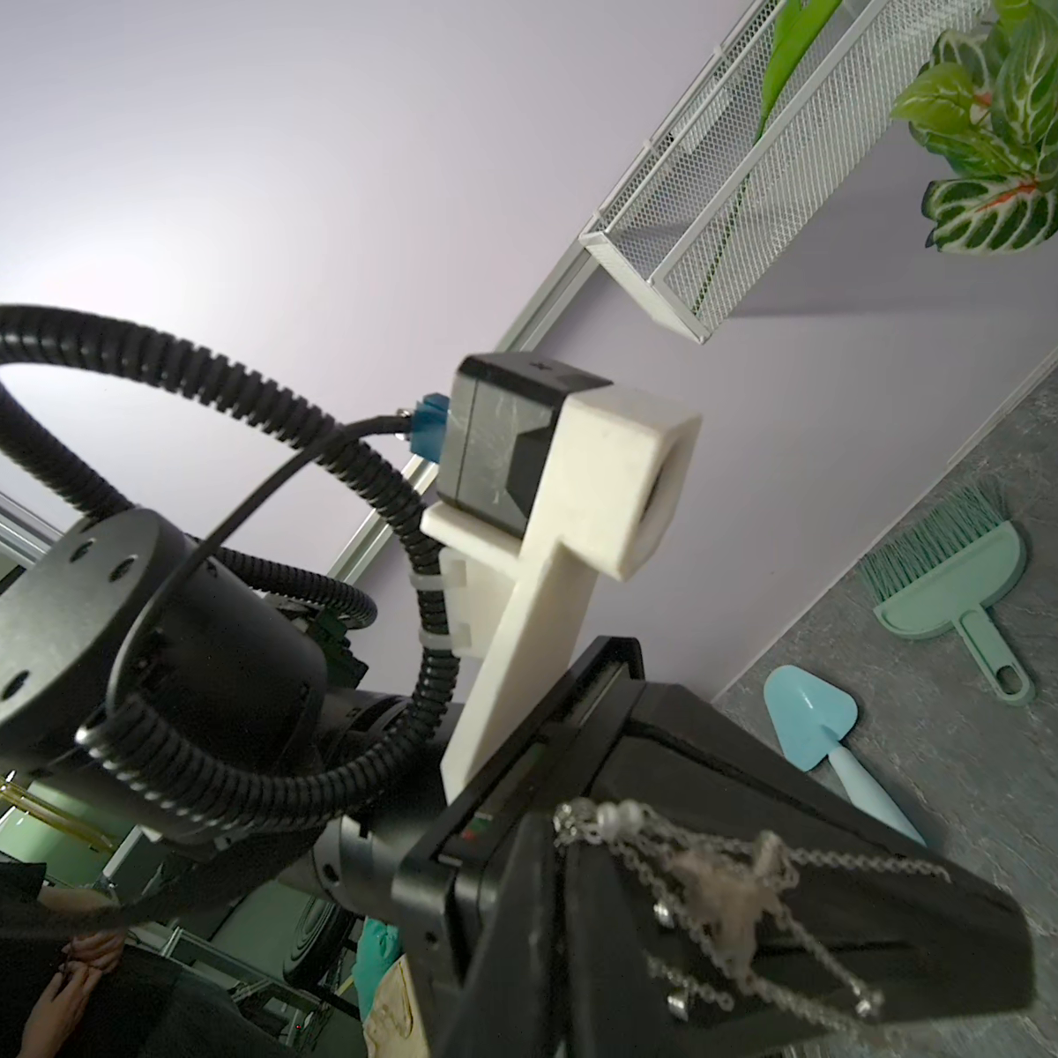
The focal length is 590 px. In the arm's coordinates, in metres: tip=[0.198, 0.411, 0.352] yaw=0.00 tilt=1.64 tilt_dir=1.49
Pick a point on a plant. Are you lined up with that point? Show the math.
Plant: pixel (1038, 100)
Spot straight below the gripper: (833, 1038)
Error right in the picture ≈ 0.251 m
Error up in the picture ≈ 0.239 m
Picture right, in the arm's axes = (cos(yaw), sin(yaw)) = (cos(0.00), sin(0.00)) = (1.000, 0.000)
Picture up, in the arm's axes = (-sin(yaw), cos(yaw)) = (0.000, 1.000)
Move = error right × picture right + error up × picture up = 0.251 × (1.000, 0.000) + 0.239 × (0.000, 1.000) = (0.251, 0.239) m
Target = tip + move = (0.198, 0.411) + (0.251, 0.239) = (0.449, 0.650) m
Distance to move = √(0.251² + 0.239²) = 0.347 m
Lined up (within 0.02 m)? 0.347 ≥ 0.02, so no
